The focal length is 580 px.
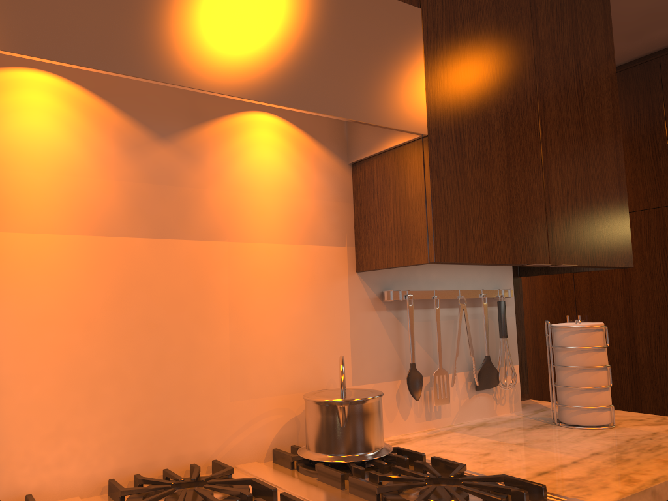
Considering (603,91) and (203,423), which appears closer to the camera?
(203,423)

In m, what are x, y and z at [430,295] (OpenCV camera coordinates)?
(0.28, 0.13, 1.70)

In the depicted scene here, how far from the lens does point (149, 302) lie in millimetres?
1267

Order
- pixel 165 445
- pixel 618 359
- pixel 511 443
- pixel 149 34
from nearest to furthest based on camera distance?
pixel 149 34 < pixel 165 445 < pixel 511 443 < pixel 618 359

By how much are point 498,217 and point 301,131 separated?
56cm

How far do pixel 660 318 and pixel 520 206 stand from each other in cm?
194

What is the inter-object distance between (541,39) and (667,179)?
5.69 ft

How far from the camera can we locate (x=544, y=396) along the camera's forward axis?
11.7 ft

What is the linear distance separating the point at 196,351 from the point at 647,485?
965 millimetres

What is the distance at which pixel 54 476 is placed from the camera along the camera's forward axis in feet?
3.70

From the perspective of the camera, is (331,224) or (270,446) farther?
(331,224)

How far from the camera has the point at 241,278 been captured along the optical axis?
140 cm

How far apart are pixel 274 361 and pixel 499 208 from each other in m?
0.70

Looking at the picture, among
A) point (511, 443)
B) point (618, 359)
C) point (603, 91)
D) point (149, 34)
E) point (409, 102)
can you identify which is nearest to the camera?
point (149, 34)

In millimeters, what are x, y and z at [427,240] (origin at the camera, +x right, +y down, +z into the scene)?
(222, -24, 1372)

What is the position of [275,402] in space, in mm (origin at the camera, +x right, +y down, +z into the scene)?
(-143, 372, 1417)

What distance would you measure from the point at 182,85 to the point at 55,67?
367 millimetres

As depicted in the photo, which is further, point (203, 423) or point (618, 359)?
point (618, 359)

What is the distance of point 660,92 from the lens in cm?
304

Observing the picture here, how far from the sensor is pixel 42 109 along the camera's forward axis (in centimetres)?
118

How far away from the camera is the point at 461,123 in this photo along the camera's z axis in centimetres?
146

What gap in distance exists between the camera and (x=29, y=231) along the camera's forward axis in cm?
115

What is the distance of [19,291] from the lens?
44.3 inches
